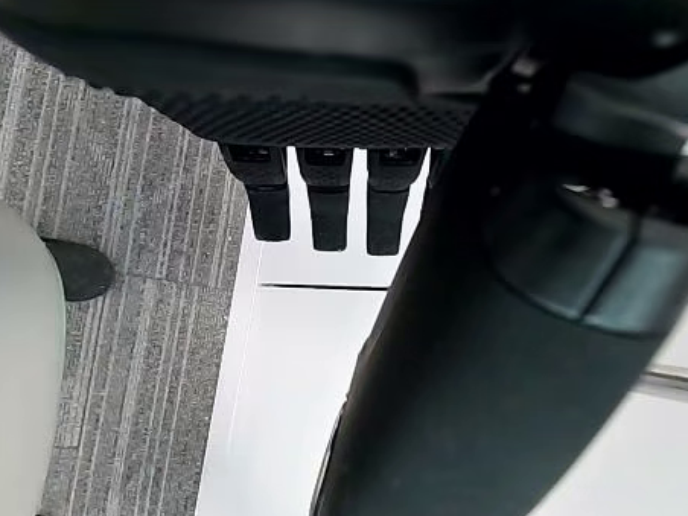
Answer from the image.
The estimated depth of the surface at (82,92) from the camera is 579 millimeters.
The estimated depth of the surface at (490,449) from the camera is 60 millimeters.
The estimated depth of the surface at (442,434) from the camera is 60 millimeters.
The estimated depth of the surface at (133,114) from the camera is 607 millimeters.
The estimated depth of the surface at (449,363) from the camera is 56 millimeters.
